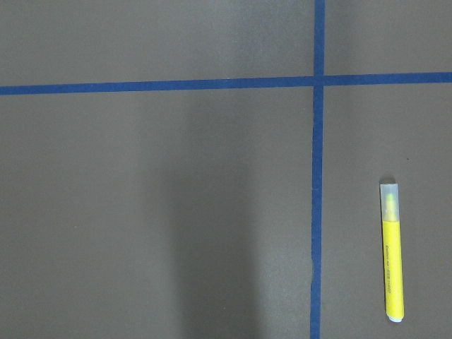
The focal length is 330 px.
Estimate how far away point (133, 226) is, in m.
0.36
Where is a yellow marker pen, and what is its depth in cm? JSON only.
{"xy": [393, 254], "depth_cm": 31.9}
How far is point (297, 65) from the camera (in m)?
0.33
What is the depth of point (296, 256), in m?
0.34
